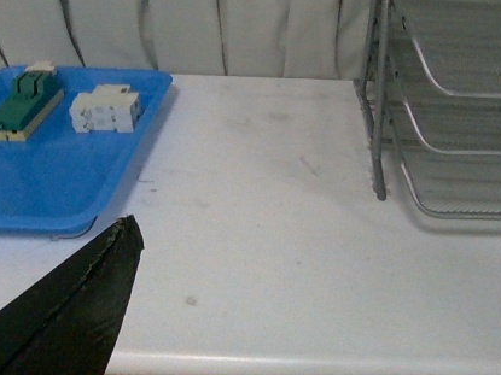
Operator: Suppose someone mistakenly exchanged the positions of the white block at (105, 110) and the green block at (23, 103). Would the white block at (105, 110) end up on the left or right of the green block at (23, 103) from this camera's view?
Robot: Left
Operator: To help someone find the green block at (23, 103), should I tell them to look left of the white block at (105, 110) in the image?
Robot: Yes
Operator: If someone blew on the rack at (382, 66) from the side facing away from the middle of the photo, which way would it drift in the image, right or left?
Robot: Left
